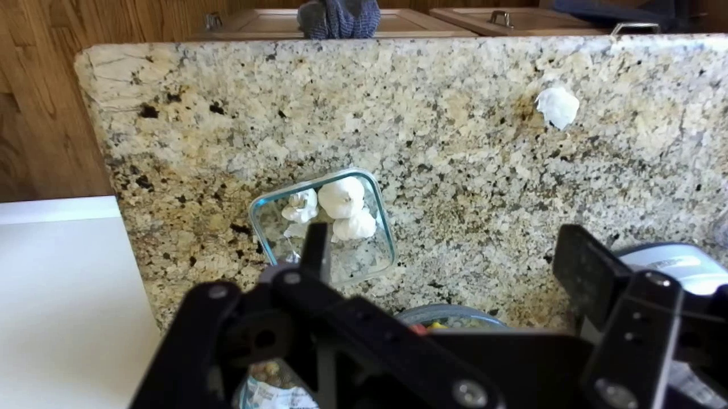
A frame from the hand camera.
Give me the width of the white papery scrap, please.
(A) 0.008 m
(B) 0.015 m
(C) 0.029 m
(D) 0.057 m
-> D
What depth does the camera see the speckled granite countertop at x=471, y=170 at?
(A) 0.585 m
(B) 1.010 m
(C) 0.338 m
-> A
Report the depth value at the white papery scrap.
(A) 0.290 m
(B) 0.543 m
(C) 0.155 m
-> B
